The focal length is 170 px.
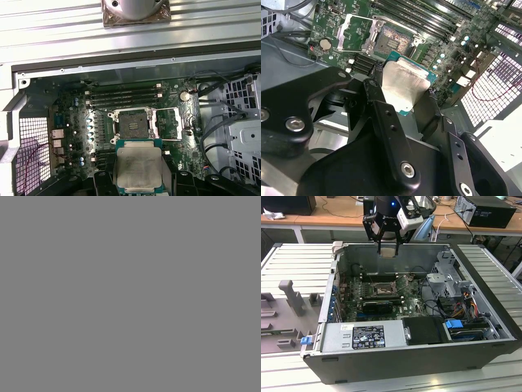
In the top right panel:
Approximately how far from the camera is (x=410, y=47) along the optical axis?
1.033 feet

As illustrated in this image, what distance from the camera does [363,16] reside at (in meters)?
0.29

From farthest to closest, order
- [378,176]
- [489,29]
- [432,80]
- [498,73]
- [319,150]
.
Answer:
1. [319,150]
2. [489,29]
3. [498,73]
4. [432,80]
5. [378,176]

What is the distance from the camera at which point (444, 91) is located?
37.4 centimetres

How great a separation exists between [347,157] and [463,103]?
30.5 centimetres

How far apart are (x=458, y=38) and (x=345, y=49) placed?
0.680ft

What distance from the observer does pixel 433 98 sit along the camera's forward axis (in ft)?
0.46

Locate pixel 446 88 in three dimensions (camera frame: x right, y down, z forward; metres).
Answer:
(0.117, -0.020, 0.370)

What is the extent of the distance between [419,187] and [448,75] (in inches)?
12.31

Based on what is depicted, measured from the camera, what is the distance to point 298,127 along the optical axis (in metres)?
0.06

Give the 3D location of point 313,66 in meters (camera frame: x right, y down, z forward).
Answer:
(-0.145, -0.058, 0.319)

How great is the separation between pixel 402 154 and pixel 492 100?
0.811ft

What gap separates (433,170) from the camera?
0.08m

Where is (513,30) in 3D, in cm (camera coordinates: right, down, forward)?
(17.7, -9.8, 24.6)

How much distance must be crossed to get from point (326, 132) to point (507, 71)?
1.267 ft

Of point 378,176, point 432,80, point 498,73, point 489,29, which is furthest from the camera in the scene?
point 489,29

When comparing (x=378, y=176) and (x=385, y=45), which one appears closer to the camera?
(x=378, y=176)

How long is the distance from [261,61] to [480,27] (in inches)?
14.49

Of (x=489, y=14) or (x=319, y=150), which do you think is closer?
(x=489, y=14)

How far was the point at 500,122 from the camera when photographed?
0.23 m

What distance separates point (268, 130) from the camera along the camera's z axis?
2.17 inches

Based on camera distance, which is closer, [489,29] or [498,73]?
[498,73]

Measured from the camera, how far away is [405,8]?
0.907 ft
